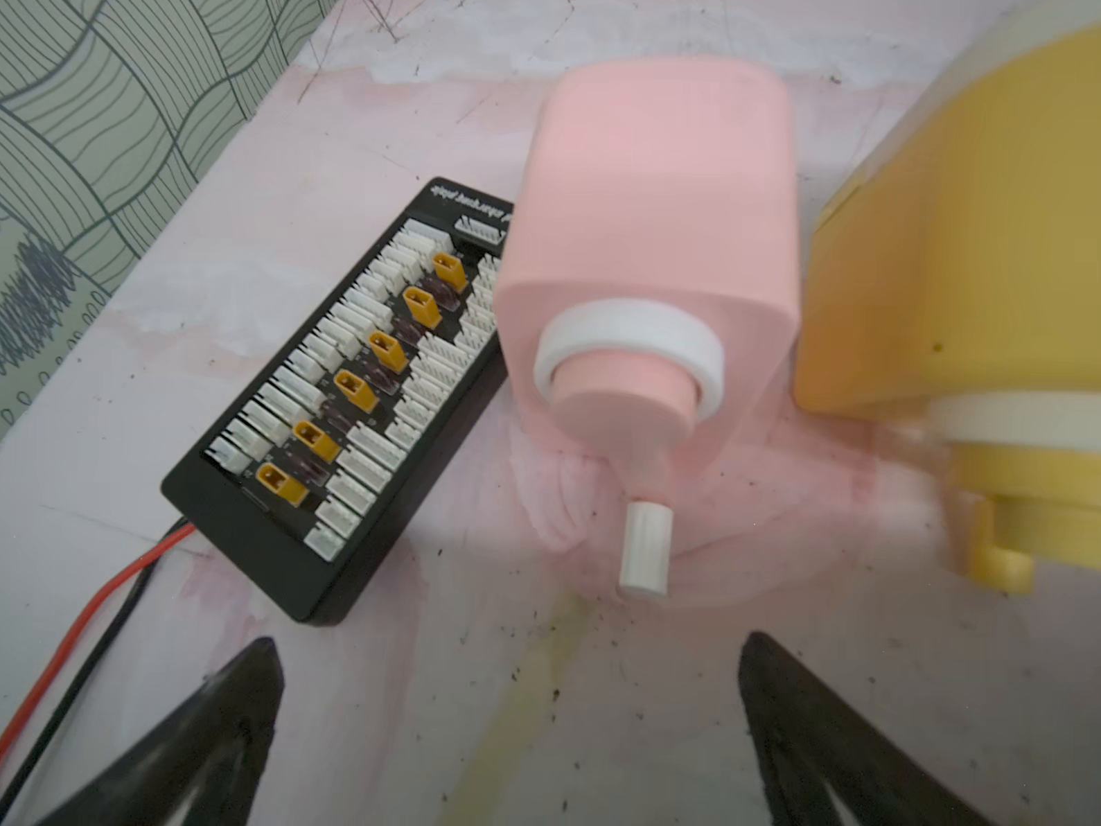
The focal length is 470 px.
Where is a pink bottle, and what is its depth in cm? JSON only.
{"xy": [653, 231], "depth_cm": 8.0}
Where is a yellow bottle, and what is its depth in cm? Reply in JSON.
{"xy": [1007, 283], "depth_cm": 7.1}
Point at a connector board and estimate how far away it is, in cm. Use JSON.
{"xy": [317, 398], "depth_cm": 14.7}
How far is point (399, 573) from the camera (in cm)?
13.7
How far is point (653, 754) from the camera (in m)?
0.110
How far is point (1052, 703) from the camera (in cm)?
10.4
